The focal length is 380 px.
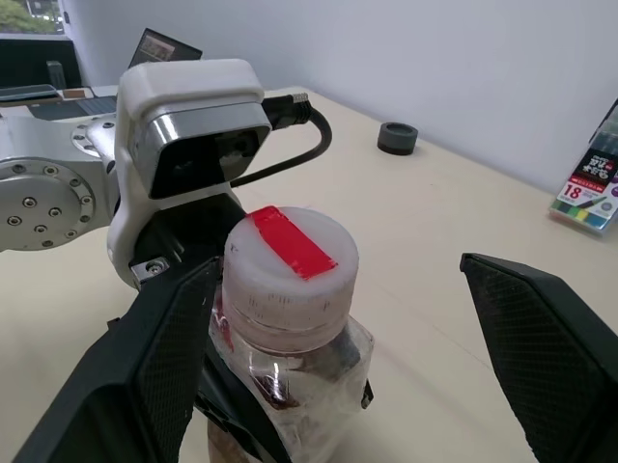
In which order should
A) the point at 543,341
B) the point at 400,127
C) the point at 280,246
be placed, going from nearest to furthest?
the point at 543,341
the point at 280,246
the point at 400,127

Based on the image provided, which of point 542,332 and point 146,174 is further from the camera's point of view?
point 146,174

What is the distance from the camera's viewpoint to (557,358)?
66mm

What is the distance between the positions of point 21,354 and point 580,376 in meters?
0.311

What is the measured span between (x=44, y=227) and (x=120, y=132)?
0.100 metres

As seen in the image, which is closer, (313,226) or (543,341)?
(543,341)

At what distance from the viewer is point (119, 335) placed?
64 millimetres

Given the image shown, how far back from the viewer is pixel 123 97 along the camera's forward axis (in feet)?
0.398

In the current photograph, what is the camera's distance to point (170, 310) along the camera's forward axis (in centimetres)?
7.0

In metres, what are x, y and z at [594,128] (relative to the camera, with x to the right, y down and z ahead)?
(0.421, -0.150, 0.548)

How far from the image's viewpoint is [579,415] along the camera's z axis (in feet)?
0.200

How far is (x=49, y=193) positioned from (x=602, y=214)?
22.99 inches

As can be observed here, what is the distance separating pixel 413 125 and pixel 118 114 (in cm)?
70.0

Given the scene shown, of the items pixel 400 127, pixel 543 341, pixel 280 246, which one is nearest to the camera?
pixel 543 341

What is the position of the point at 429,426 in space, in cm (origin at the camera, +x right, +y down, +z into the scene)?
(8.2, 12.9, 25.0)

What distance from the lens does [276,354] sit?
4.46 inches

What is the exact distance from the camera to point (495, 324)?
0.087 metres

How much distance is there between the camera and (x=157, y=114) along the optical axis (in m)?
0.115

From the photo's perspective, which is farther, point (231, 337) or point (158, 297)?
point (231, 337)

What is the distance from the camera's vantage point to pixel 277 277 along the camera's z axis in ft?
0.328

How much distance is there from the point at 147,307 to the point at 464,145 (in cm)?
71.6

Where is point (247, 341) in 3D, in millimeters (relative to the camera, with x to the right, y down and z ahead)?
(-17, 33, 114)

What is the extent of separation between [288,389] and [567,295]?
0.255 ft
